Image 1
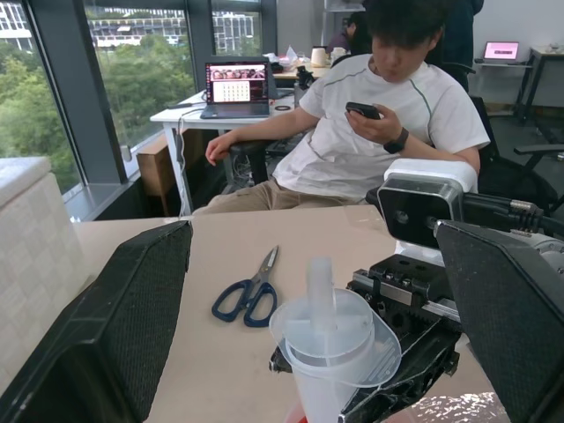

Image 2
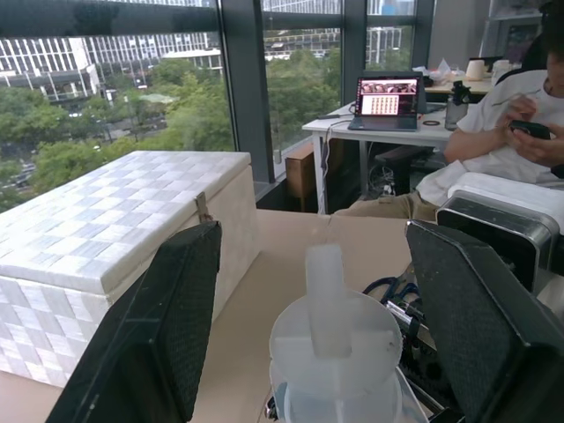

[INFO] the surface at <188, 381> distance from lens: 2.8 inches
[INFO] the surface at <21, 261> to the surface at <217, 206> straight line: 8.0 inches
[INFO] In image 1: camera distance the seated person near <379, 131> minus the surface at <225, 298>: 14.4 inches
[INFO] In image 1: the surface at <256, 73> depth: 61.4 inches
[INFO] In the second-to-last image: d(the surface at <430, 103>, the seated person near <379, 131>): 10.3 inches
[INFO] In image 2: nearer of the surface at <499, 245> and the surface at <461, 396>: the surface at <461, 396>
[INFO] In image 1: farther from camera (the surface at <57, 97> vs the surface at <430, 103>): the surface at <57, 97>
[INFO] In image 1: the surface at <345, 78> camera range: 39.4 inches
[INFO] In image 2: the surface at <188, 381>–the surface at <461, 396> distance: 2.3 inches
